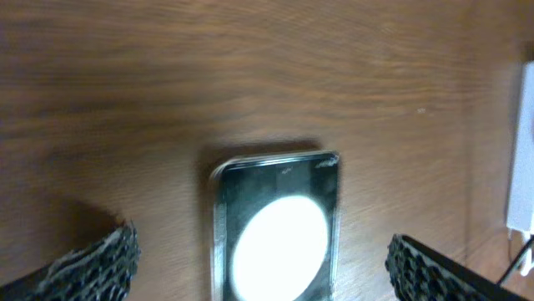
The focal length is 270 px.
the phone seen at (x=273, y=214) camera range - 12.6 cm.
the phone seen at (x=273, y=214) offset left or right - Right: 0.4 cm.
